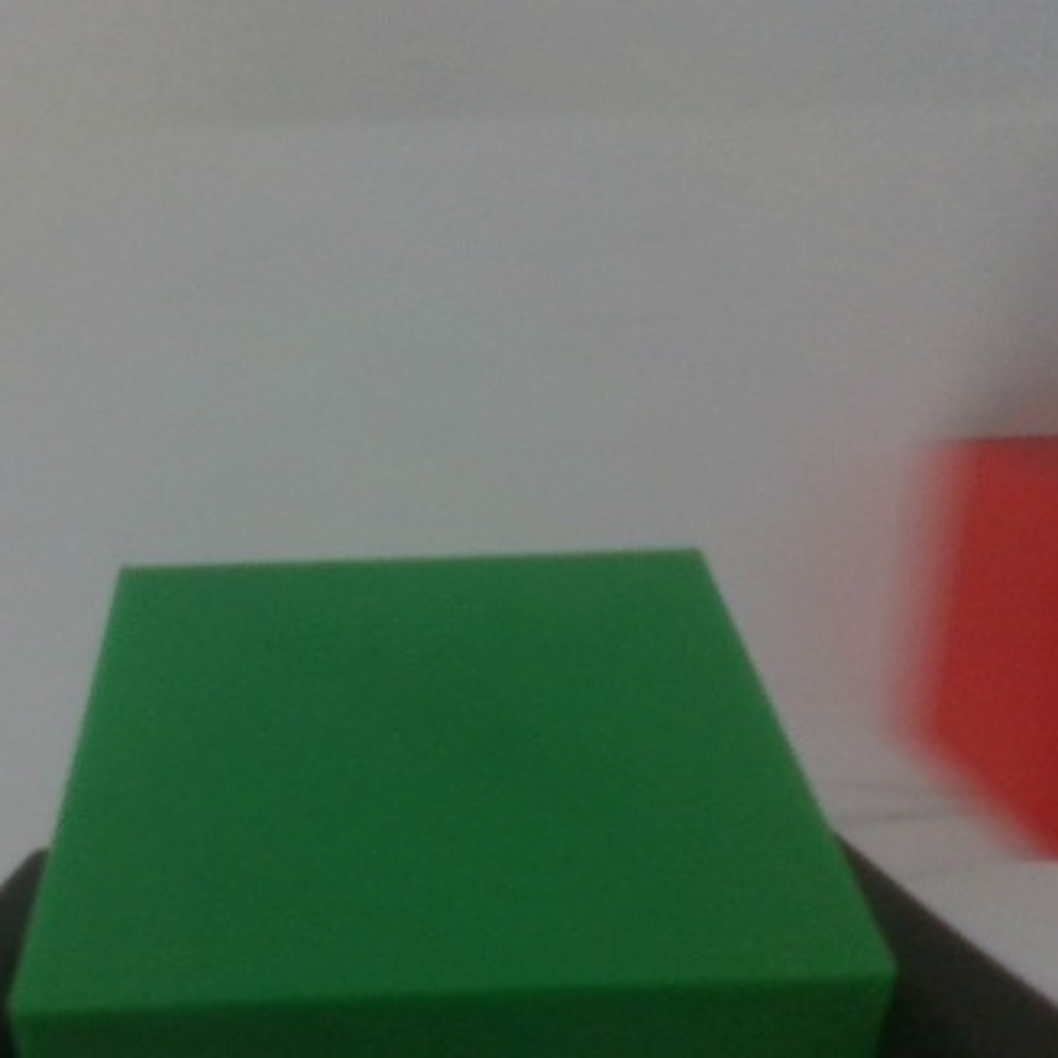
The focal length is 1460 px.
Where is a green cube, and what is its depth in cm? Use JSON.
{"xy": [451, 923], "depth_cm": 9.1}
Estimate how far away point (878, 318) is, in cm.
22.8
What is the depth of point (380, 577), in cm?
14.0
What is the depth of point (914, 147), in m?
0.222
